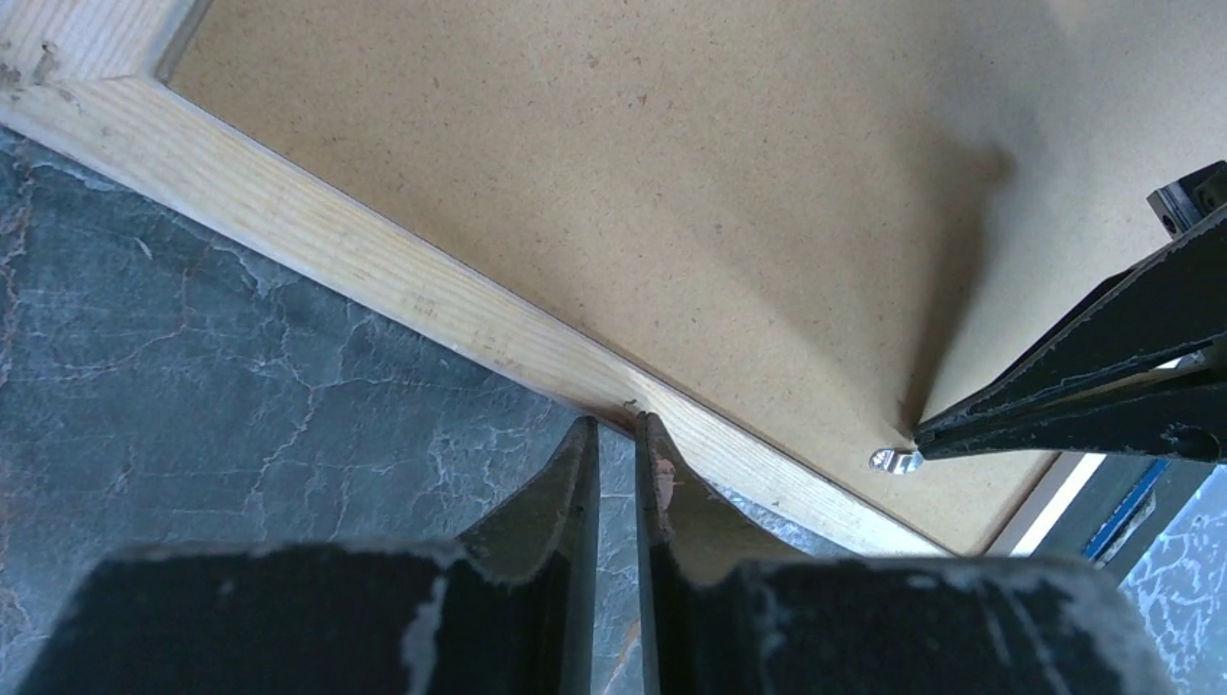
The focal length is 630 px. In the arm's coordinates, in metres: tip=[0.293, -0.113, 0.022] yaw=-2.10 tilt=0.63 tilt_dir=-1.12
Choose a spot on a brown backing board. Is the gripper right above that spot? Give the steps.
Brown backing board: pixel (806, 194)
Where the gripper would land: (600, 409)
Gap right in the image ≈ 0.058 m
Gap up in the image ≈ 0.050 m
Image right, in the arm's axes = (cos(yaw), sin(yaw)) = (cos(-2.10), sin(-2.10)) = (-0.505, -0.863)
Image up, in the arm's axes = (-sin(yaw), cos(yaw)) = (0.863, -0.505)
Move = gap right × image right + gap up × image up = 0.058 × (-0.505, -0.863) + 0.050 × (0.863, -0.505) = (0.014, -0.075) m
New position = tip + move = (0.293, -0.113) + (0.014, -0.075) = (0.307, -0.188) m
Distance to move = √(0.014² + (-0.075)²) = 0.076 m
Lined up (within 0.02 m)? 0.076 ≥ 0.02, so no
